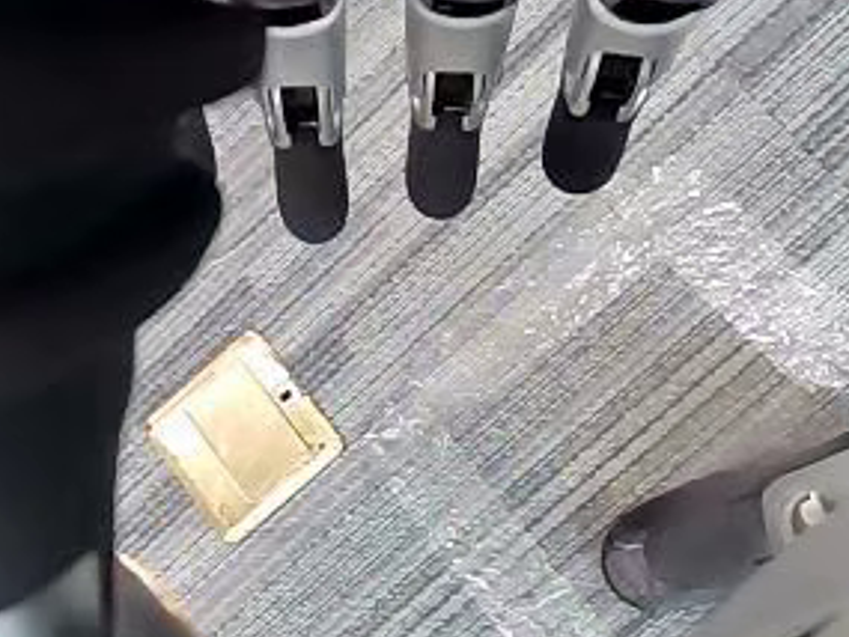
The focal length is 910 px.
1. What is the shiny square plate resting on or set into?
The shiny square plate is on the carpeted floor.
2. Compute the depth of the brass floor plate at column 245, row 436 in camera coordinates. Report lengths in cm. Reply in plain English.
The distance between the camera and the brass floor plate at column 245, row 436 comes out to 61.1 centimeters.
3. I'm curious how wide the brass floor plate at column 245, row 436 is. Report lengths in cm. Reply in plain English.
The real-world width of the brass floor plate at column 245, row 436 is close to 10.4 centimeters.
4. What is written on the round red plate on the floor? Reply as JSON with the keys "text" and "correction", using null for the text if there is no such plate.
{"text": null, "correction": "The plate on the floor is square and gold-coloured, not round and red, and no writing can be made out on it."}
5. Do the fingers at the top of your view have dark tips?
Yes, they have dark tips.
